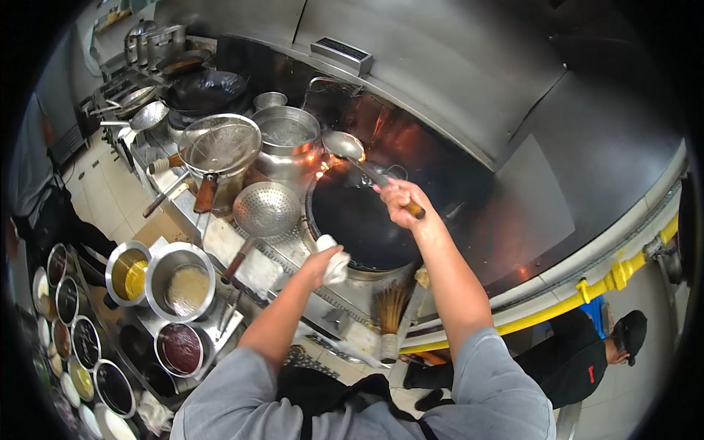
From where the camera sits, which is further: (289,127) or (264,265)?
(289,127)

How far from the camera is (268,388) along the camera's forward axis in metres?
0.232

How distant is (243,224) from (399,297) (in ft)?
1.876

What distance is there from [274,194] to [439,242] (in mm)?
623

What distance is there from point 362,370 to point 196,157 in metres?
1.411

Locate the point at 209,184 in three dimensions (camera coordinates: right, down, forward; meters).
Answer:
(-0.344, -0.107, 0.455)

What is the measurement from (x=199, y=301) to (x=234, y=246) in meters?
0.336

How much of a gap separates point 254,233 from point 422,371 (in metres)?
1.400

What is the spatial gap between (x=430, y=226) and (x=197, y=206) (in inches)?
18.61

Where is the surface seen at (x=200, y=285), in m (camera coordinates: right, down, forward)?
(-0.597, 0.222, 0.720)

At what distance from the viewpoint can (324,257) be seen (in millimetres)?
522

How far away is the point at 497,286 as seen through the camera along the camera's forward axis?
0.471 metres

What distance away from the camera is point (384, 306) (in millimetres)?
690

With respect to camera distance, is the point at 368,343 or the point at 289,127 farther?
the point at 289,127

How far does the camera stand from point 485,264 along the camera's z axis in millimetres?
549

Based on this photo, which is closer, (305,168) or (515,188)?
(515,188)

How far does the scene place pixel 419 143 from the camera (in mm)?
872

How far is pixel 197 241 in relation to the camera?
66.5 centimetres

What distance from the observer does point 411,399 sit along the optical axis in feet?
3.868

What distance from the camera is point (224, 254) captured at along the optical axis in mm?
605

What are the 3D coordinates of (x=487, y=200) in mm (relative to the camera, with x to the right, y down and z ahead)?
(518, -107, 746)
